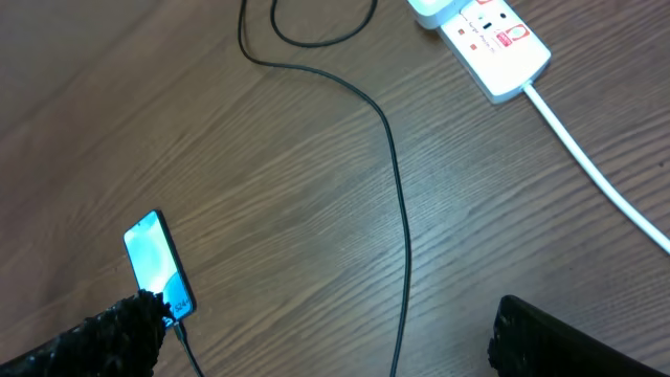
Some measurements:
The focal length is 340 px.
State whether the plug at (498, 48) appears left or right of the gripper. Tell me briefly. Relative to the gripper, the plug at (498, 48) is on the right.
